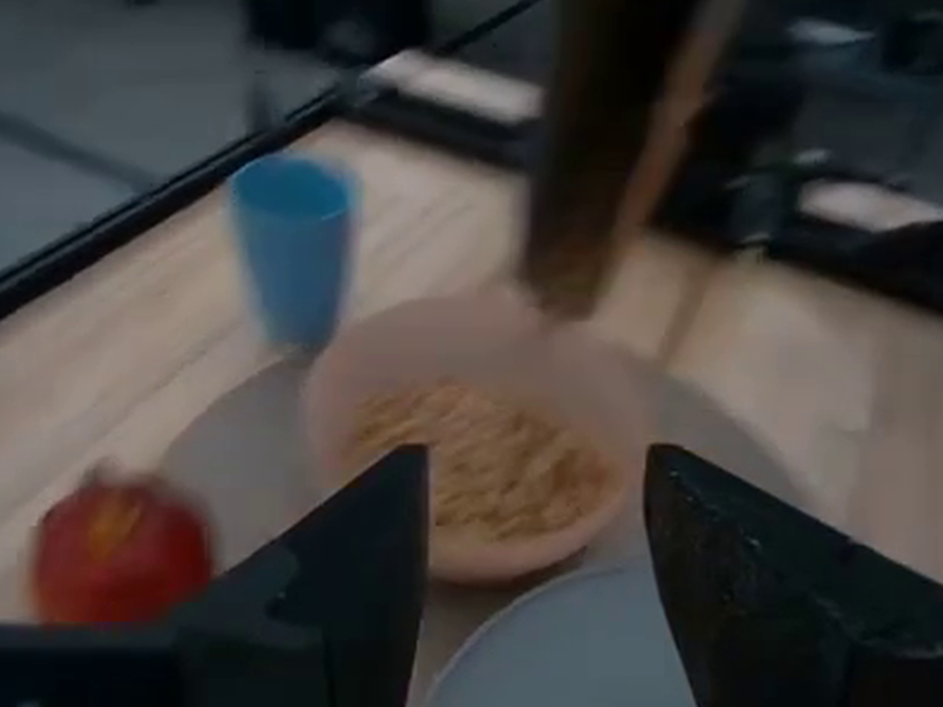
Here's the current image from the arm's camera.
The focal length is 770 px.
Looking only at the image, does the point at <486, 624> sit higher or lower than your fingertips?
lower
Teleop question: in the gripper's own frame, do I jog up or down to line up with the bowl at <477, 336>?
down
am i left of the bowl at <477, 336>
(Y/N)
N
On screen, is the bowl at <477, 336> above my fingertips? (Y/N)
Y
